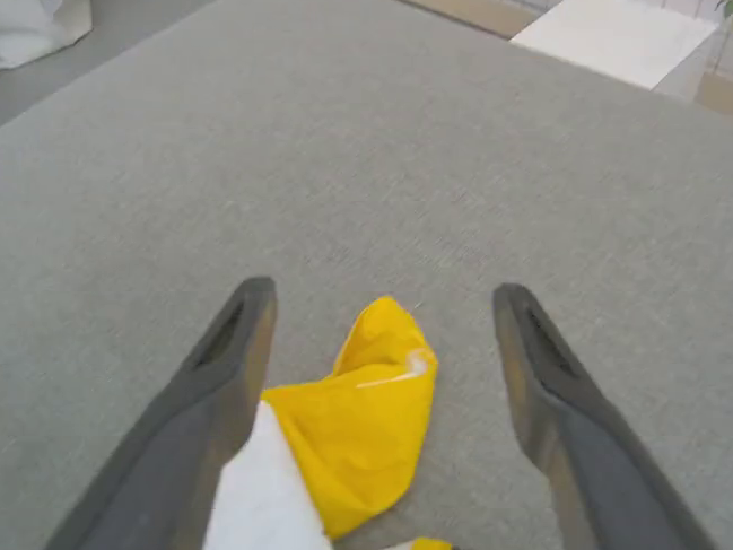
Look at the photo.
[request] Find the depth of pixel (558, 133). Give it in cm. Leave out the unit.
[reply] 36
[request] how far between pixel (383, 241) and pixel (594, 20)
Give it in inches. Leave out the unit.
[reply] 27
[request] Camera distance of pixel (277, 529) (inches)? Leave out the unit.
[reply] 8
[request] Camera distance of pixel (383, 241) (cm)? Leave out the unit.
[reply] 32
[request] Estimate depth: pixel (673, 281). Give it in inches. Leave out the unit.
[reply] 11
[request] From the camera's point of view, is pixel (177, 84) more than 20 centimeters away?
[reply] yes
